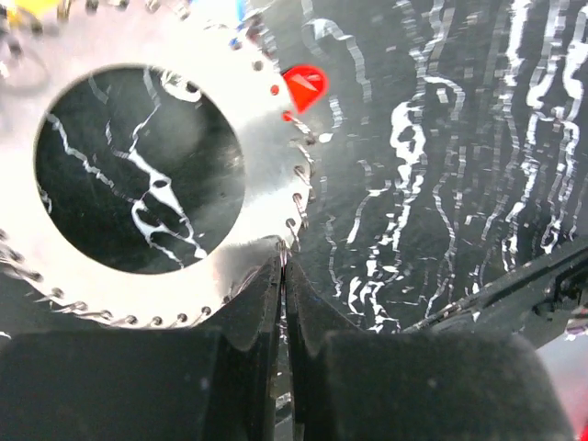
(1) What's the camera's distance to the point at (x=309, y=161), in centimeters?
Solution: Around 21.3 cm
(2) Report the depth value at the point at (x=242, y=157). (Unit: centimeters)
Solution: Around 19.7 cm
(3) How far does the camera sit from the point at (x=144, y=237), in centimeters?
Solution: Around 19.2 cm
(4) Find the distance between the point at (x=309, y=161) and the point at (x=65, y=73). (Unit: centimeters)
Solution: Around 12.6 cm
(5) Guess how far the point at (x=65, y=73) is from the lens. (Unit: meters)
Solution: Around 0.148 m
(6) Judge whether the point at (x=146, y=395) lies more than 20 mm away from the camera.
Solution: Yes
